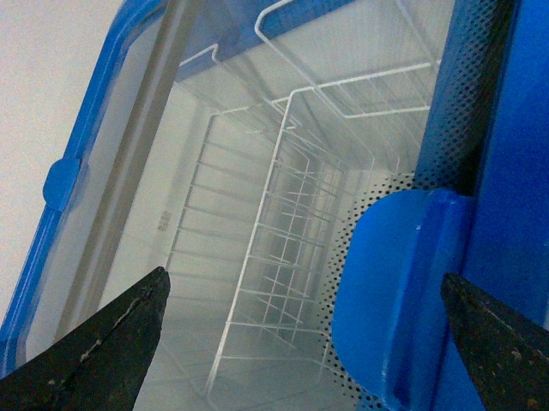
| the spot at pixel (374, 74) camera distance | 33 cm |
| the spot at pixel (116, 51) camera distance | 49 cm |
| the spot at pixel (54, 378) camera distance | 6 cm |
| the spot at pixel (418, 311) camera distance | 11 cm |
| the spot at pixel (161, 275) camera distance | 9 cm |
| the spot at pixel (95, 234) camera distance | 28 cm |
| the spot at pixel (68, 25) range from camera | 52 cm |
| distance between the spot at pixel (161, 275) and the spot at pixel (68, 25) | 59 cm |
